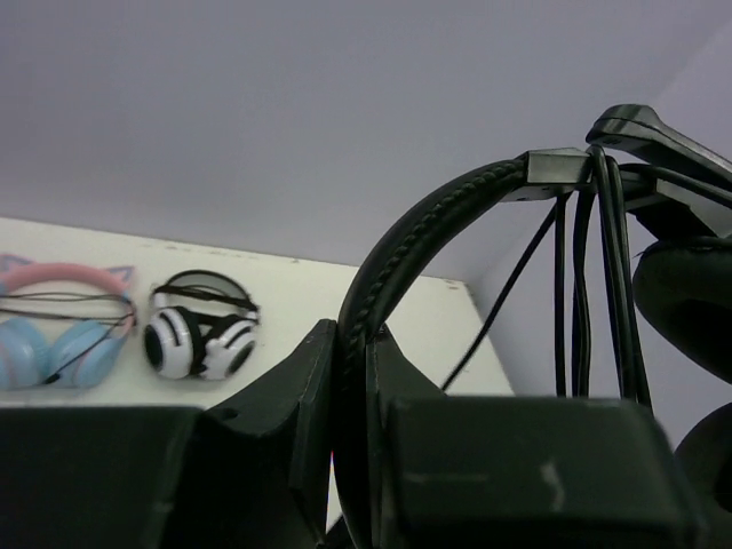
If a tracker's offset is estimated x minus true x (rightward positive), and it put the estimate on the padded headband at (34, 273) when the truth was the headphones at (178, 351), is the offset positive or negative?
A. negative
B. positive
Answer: A
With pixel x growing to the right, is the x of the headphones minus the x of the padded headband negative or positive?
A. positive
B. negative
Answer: A
